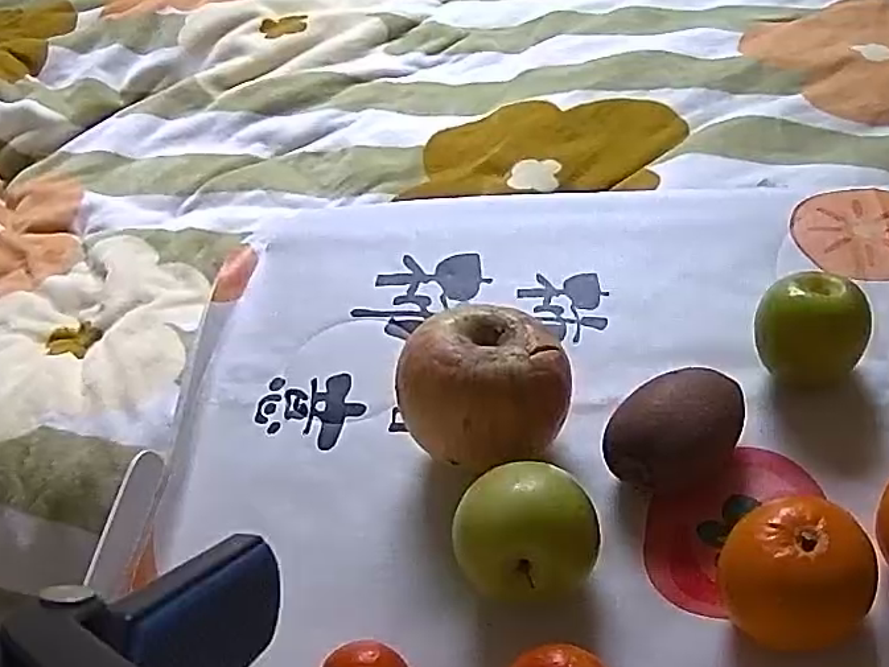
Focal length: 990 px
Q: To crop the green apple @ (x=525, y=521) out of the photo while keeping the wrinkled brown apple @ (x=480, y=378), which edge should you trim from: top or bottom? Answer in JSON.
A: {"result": "bottom"}
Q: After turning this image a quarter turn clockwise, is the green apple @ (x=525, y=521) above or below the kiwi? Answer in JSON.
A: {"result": "above"}
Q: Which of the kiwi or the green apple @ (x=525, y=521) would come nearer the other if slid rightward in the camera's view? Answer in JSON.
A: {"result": "the green apple"}
